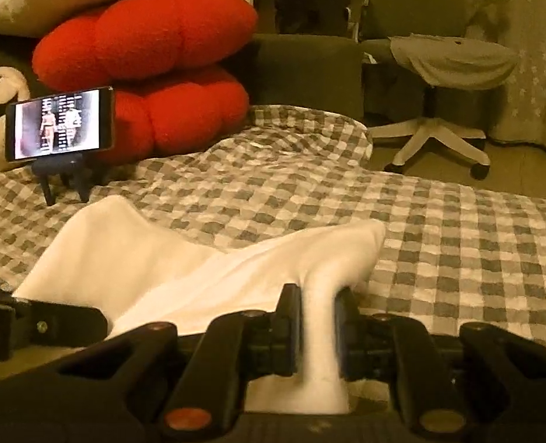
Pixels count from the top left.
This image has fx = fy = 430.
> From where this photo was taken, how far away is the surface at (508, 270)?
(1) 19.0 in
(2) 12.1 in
(2) 12.1 in
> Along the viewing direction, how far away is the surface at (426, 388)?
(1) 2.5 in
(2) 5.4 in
(1) 2.5 in
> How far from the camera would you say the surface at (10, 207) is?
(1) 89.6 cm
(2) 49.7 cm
(2) 49.7 cm
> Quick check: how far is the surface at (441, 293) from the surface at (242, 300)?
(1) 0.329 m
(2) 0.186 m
(2) 0.186 m
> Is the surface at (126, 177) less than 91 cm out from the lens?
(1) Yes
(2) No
(1) Yes
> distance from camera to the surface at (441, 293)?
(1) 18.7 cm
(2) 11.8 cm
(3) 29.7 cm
(3) 29.7 cm
